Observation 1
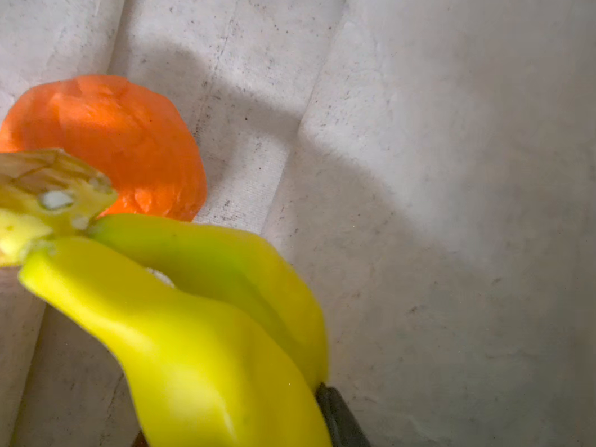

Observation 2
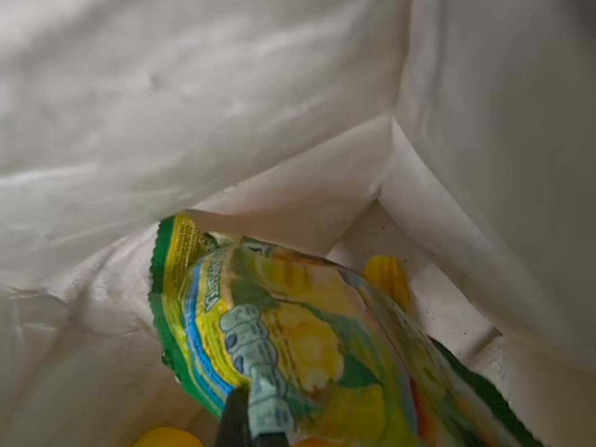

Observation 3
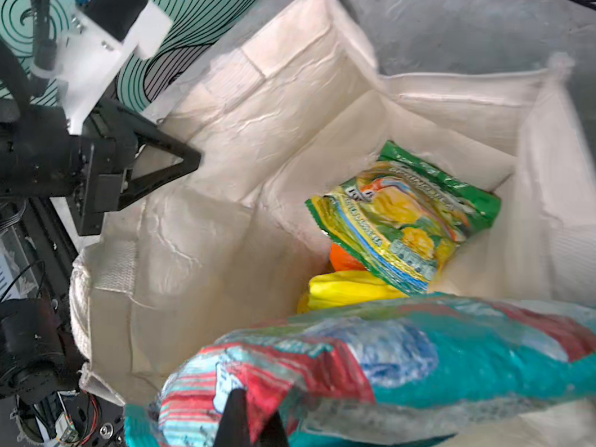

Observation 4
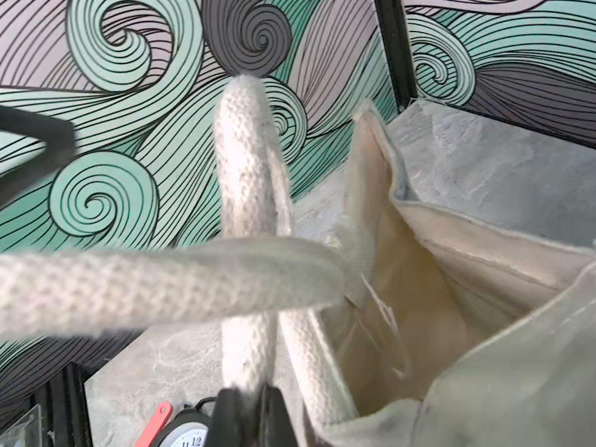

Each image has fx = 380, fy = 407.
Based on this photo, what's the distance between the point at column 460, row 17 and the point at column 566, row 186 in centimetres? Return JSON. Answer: {"estimate_cm": 26.0}
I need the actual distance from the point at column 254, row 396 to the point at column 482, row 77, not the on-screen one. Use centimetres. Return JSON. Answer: {"estimate_cm": 64.4}
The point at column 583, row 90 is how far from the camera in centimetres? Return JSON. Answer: {"estimate_cm": 51.2}
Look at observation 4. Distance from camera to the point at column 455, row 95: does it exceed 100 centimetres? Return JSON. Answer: {"estimate": false}
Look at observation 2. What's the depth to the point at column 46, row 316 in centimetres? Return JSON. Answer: {"estimate_cm": 15.4}
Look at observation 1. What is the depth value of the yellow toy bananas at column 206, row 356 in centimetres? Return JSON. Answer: {"estimate_cm": 6.5}
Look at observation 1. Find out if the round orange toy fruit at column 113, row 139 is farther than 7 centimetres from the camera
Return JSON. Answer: {"estimate": true}
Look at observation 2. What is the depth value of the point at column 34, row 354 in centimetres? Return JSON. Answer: {"estimate_cm": 15.2}
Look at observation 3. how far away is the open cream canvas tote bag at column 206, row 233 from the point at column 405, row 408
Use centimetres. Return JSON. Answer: {"estimate_cm": 24.5}
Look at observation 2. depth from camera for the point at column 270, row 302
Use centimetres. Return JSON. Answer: {"estimate_cm": 10.3}
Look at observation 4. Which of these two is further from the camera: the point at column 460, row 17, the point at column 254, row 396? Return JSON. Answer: {"estimate": "point at column 460, row 17"}
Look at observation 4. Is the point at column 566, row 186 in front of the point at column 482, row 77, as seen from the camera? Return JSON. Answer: {"estimate": true}
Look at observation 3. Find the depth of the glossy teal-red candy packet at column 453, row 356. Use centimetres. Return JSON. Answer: {"estimate_cm": 11.3}
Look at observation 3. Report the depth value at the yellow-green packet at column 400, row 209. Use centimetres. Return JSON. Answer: {"estimate_cm": 37.2}
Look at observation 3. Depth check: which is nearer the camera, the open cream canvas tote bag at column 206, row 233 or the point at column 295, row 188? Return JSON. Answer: {"estimate": "open cream canvas tote bag at column 206, row 233"}
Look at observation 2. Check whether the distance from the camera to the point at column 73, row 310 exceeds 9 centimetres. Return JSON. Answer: {"estimate": true}
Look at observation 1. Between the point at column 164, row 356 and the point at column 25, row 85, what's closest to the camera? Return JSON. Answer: {"estimate": "point at column 164, row 356"}
